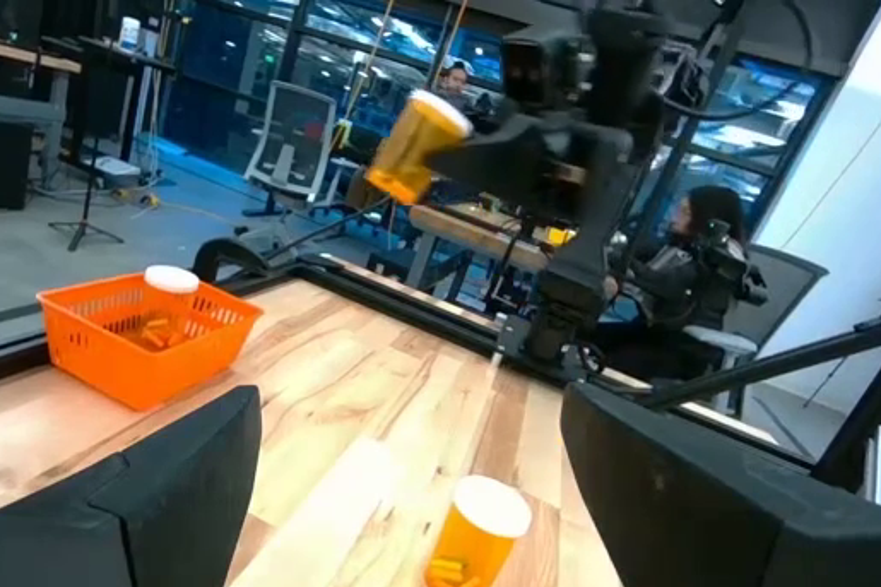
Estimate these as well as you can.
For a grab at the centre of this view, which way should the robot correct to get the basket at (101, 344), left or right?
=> Left
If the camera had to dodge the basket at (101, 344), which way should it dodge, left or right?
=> Right
